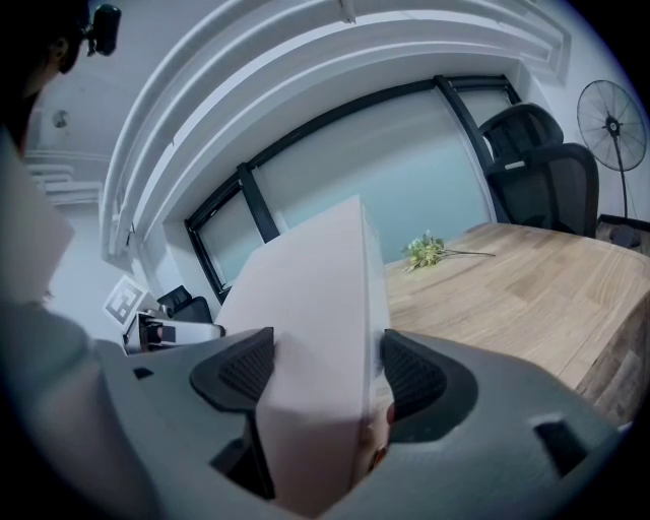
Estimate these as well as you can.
- hey which is further back, the point at (366, 255) or the point at (364, 318)
Tell me briefly.
- My answer is the point at (366, 255).
- So which is further, the point at (264, 148) or the point at (229, 145)? Tell me briefly.
- The point at (264, 148) is more distant.
- What's the camera depth reading for the point at (328, 180)? Tell me briefly.
- It's about 39.5 inches away.
- Looking at this photo, what's the depth of the point at (445, 191)? Tell me briefly.
- Close to 33.3 inches.
- how far away is the point at (263, 165) from the camera in this shot
Tell me briefly.
- Around 41.7 inches.
- Measure how far the point at (364, 318) and the point at (328, 180) are from each other. Tell me briefly.
- Looks like 42.6 inches.
